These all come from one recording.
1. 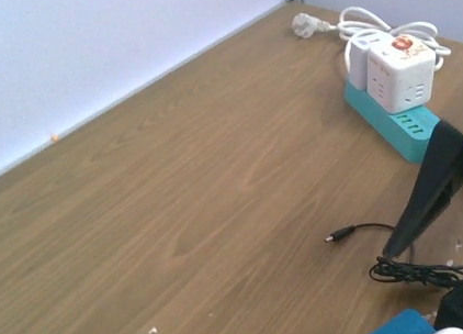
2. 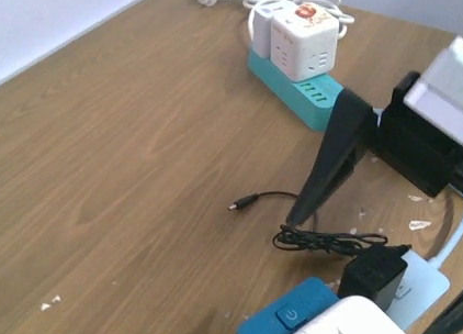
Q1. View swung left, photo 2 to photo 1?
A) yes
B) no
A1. A

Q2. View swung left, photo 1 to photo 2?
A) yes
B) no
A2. B

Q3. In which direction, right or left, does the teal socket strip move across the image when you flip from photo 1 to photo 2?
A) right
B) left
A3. B

